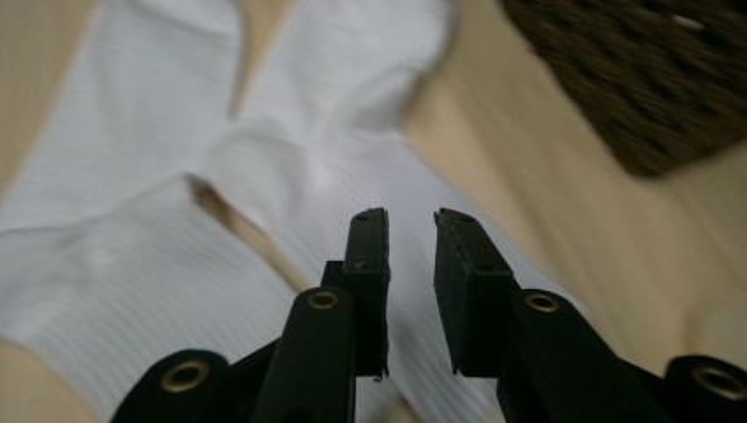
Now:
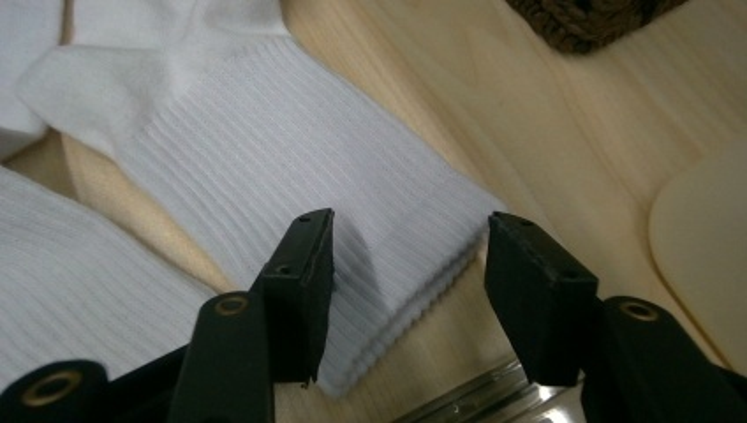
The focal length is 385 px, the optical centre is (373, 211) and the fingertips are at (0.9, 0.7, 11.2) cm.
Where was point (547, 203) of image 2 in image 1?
[609, 303]
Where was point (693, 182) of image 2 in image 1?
[735, 305]
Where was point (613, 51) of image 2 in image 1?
[674, 179]
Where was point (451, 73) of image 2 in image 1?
[542, 184]
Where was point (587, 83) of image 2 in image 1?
[651, 205]
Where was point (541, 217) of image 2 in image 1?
[603, 314]
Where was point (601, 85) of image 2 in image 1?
[662, 208]
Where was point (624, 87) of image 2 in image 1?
[680, 212]
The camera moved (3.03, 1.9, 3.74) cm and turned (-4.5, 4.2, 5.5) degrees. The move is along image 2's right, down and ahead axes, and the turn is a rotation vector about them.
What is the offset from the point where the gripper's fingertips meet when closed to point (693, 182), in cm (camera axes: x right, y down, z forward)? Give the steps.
Same point in image 1: (735, 305)
Lens distortion: small
Without the rotation = (735, 305) rotated by (4.5, -4.2, -5.5) degrees = (687, 238)
Parallax in y = 238 - 182 = 56 px
Pixels from centre = 238 - 211 = 27 px
Depth = (focal length * move down - pixels from centre * move ahead) / parallax = (385 * 1.9 - 27 * 3.74) / 56 = (731.5 - 100.98) / 56 = 630.52 / 56 = 11.3 cm
Right of the camera = (x - centre x) * depth / focal length = (693 - 373) * 11.3 / 385 = 9.4 cm
Down from the camera = (y - centre y) * depth / focal length = (182 - 211) * 11.3 / 385 = -0.9 cm
From the fingertips = (right, down, depth) - fingertips = (9.4, -0.9, 11.3) - (0.9, 0.7, 11.2) = (8.5, -1.6, 0.1) cm
If I closed now, would that point be between the fingertips? no
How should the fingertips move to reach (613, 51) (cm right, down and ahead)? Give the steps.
Same point in image 1: (674, 179)
Lens distortion: small
Without the rotation = (674, 179) rotated by (4.5, -4.2, -5.5) degrees = (629, 124)
Parallax in y = 124 - 51 = 73 px
Pixels from centre = 124 - 211 = -87 px
Depth = (focal length * move down - pixels from centre * move ahead) / parallax = (385 * 1.9 - (-87) * 3.74) / 73 = (731.5 - (-325.38)) / 73 = 1056.88 / 73 = 14.5 cm
Right of the camera: about 9.2 cm
Down from the camera: about -6.1 cm
From the fingertips = (right, down, depth) - fingertips = (9.2, -6.1, 14.5) - (0.9, 0.7, 11.2) = (8.3, -6.8, 3.3) cm
If I closed now, would that point be between the fingertips? no
